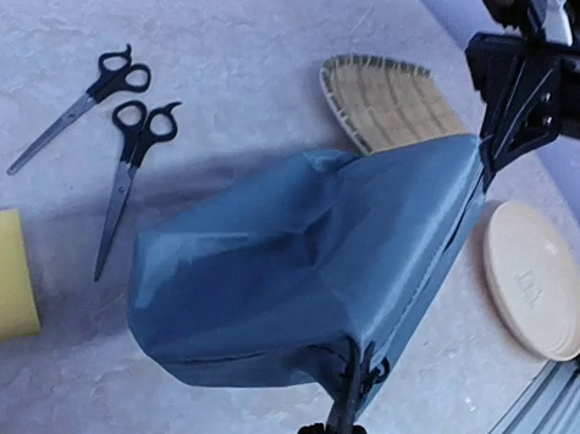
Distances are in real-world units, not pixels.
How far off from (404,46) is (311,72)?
222 millimetres

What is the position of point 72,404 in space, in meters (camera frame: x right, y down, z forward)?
(-0.128, 0.106, 0.213)

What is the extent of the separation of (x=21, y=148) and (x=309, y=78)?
29.7cm

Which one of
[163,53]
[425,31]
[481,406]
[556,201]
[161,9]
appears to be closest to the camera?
[481,406]

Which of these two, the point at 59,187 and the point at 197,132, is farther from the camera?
the point at 197,132

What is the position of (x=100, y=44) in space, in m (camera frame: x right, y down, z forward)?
(-0.174, -0.157, 0.347)

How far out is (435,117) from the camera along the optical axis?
493mm

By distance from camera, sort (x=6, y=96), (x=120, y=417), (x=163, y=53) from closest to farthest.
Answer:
(x=120, y=417), (x=6, y=96), (x=163, y=53)

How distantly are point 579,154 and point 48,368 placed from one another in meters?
0.804

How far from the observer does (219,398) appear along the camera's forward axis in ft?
0.830

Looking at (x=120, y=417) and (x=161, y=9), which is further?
(x=161, y=9)

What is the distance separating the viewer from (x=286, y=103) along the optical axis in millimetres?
413

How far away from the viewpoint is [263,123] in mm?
385

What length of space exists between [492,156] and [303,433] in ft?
0.704

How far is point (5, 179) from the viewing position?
0.838 ft

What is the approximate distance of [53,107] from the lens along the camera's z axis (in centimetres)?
29.8

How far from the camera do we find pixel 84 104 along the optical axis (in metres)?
0.311

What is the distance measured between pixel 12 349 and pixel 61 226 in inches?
3.44

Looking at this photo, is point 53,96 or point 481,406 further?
point 481,406

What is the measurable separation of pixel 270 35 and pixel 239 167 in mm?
199

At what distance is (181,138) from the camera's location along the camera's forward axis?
13.28 inches

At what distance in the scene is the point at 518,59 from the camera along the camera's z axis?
0.815 ft

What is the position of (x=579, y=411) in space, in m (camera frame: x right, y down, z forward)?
(0.336, 0.228, 0.388)
